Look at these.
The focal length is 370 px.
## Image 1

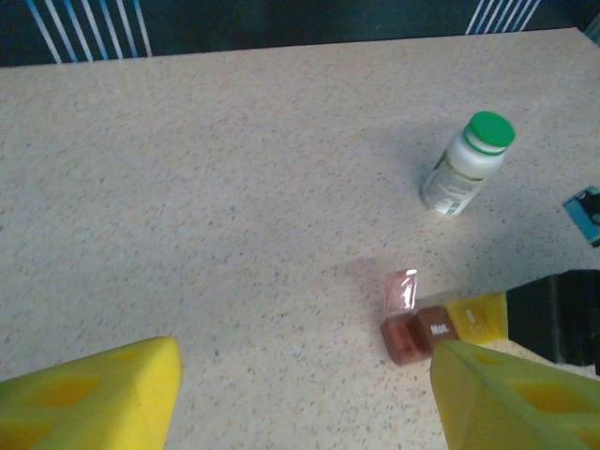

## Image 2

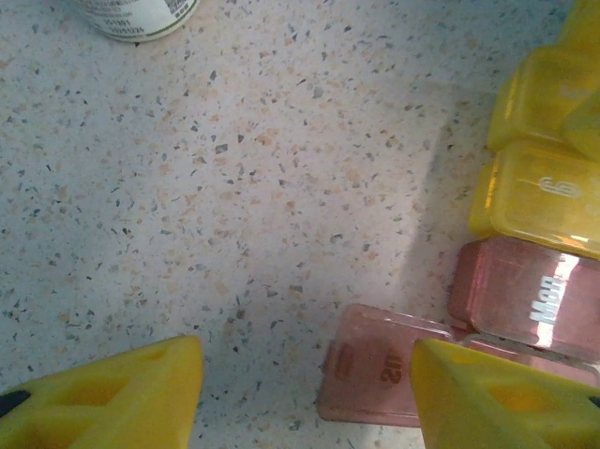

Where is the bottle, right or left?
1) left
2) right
1)
